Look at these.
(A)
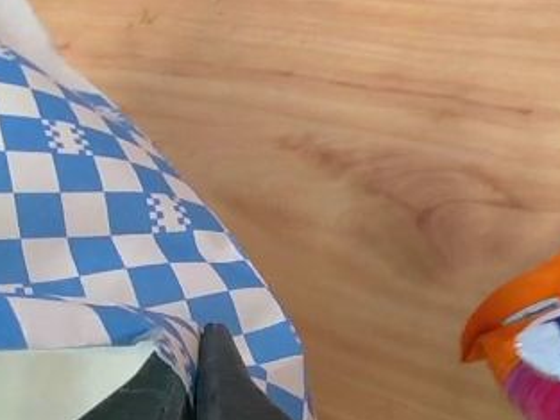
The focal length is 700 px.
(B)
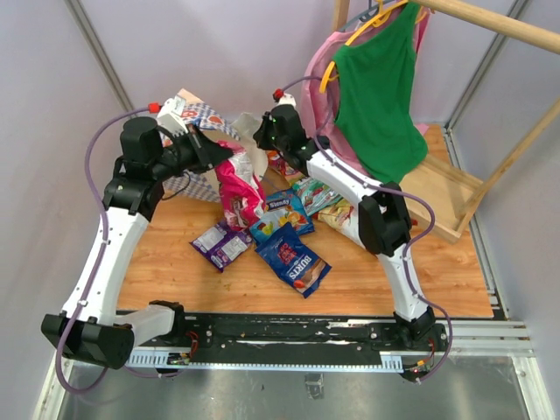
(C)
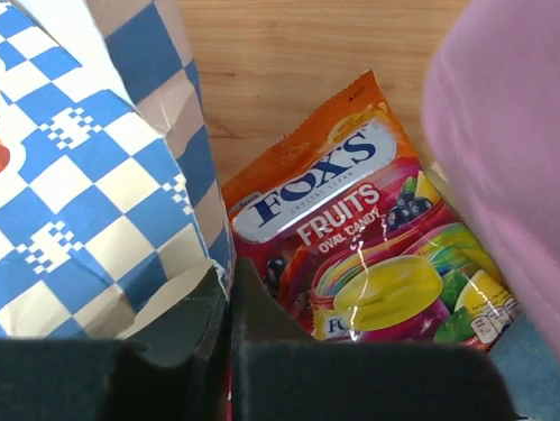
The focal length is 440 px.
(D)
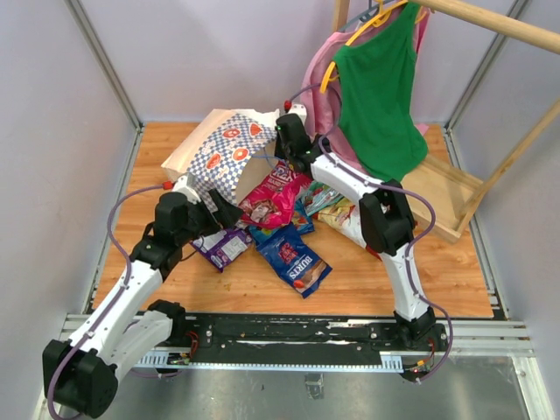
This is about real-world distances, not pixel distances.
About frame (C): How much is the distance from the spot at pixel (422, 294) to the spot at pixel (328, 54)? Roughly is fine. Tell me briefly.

I get 16 centimeters.

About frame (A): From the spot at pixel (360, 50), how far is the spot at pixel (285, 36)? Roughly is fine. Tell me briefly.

I get 5 centimeters.

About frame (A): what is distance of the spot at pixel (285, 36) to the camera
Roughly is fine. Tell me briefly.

It's 39 centimeters away.

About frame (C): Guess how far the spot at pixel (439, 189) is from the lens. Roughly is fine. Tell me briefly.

22 centimeters from the camera.

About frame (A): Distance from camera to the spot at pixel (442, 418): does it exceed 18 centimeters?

Yes

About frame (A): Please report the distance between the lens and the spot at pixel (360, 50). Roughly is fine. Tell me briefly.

I'd say 37 centimeters.

